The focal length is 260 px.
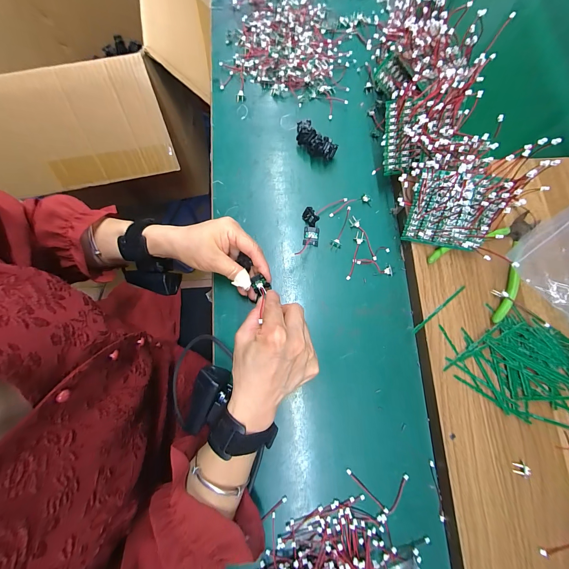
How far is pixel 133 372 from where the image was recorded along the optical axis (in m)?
0.286

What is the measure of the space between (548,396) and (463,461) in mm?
117

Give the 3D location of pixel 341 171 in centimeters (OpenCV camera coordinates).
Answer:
(8.3, -16.4, 38.4)

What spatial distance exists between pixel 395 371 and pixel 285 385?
148 mm

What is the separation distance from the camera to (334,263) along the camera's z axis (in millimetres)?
355

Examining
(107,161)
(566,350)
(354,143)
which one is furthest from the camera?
(107,161)

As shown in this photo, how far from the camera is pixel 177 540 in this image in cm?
23.7

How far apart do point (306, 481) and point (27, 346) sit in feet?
0.970

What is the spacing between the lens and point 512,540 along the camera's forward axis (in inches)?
10.33

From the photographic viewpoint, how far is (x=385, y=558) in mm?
277

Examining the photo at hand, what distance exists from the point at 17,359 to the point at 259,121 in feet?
1.318

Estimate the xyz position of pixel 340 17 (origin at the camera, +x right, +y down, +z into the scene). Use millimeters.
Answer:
(94, -449, 443)

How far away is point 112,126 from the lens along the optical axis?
45.7cm

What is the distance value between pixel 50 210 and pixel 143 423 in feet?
0.850

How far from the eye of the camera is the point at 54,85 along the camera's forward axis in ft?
1.363

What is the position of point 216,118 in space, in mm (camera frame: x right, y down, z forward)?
(-105, -254, 404)

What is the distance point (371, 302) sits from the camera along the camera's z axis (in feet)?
1.112

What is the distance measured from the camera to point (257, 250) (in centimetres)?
30.5

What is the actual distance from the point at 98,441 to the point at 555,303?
45.8cm

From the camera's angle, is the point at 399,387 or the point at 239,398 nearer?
the point at 239,398

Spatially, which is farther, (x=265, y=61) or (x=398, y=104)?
(x=265, y=61)

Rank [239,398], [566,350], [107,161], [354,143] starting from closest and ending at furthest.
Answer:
[239,398] < [566,350] < [354,143] < [107,161]

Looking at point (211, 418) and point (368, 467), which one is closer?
point (211, 418)
